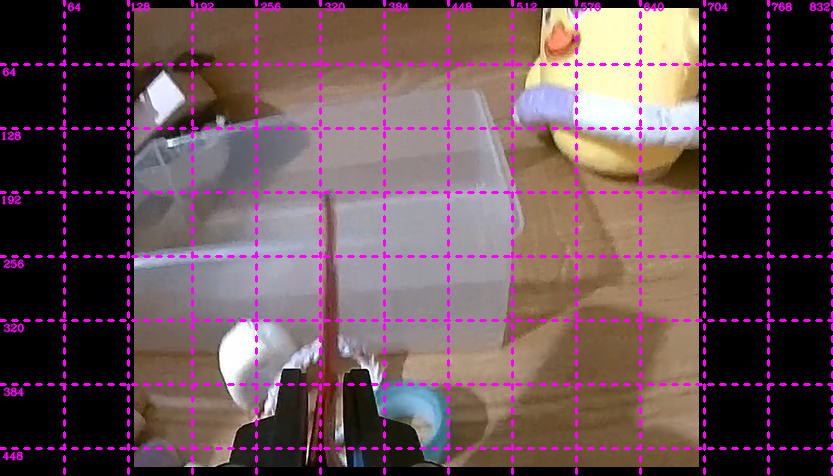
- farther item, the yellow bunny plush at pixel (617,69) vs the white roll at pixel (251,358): yellow bunny plush
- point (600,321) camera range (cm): 23.4
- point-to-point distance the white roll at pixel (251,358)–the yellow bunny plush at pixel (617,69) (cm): 26.7
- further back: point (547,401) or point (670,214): point (670,214)
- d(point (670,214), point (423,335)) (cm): 20.2
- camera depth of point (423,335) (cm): 22.3
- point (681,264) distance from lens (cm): 25.8
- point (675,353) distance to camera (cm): 20.9
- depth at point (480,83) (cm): 42.9
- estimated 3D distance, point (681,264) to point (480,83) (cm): 25.3
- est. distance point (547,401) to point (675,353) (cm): 7.5
